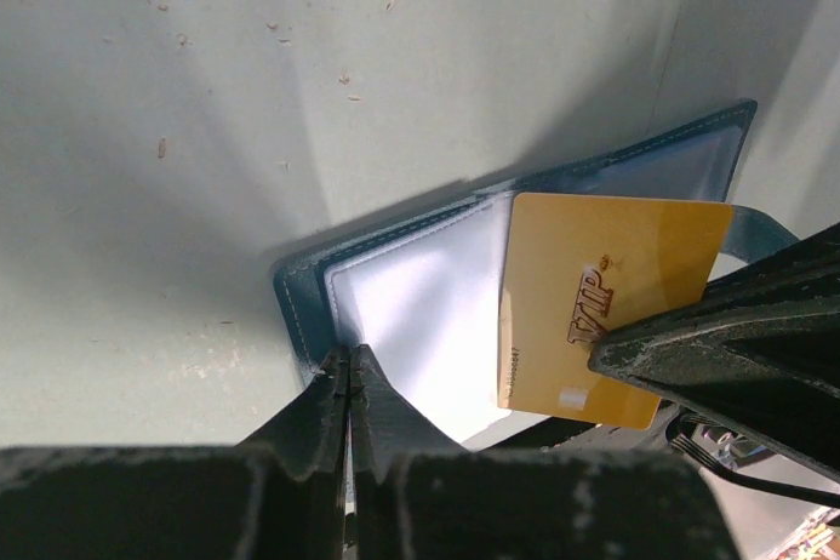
Q: Based on the image, should the gripper go left or right to approach the orange-tan credit card at (609,266)?
A: right
Q: Would the gripper be moving toward the wallet at (390,287) if it traveled left?
A: no
